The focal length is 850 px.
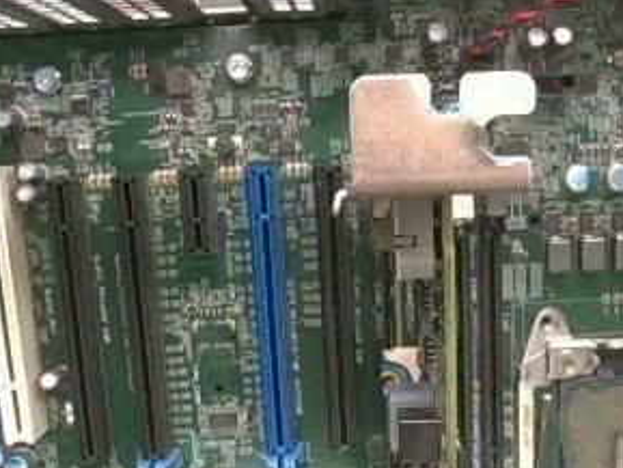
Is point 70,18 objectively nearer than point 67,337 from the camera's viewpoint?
Yes

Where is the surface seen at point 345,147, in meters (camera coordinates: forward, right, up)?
(0.261, 0.011, 0.025)

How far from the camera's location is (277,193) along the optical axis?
0.869ft

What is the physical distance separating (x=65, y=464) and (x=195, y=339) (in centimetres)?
6.2

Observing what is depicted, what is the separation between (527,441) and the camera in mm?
269

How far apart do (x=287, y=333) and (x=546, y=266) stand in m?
0.084

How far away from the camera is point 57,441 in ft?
0.912

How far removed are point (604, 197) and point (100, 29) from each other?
162 millimetres

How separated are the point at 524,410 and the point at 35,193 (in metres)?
0.168

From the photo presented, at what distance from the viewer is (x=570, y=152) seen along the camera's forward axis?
10.36 inches

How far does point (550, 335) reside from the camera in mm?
267

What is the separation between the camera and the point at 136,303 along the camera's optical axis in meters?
0.272

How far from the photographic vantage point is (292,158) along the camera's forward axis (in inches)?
10.53

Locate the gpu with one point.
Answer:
[425,149]

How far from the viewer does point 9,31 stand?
10.27 inches

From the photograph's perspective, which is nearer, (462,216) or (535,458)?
(462,216)

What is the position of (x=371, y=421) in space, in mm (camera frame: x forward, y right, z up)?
(271, 20, -61)
